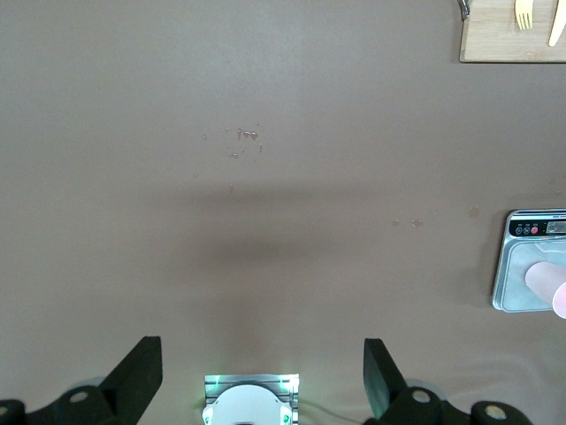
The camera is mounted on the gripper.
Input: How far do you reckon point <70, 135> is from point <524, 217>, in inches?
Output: 31
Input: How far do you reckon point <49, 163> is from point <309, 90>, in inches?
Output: 17
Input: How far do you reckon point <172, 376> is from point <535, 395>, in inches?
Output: 31
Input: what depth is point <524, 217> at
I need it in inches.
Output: 24
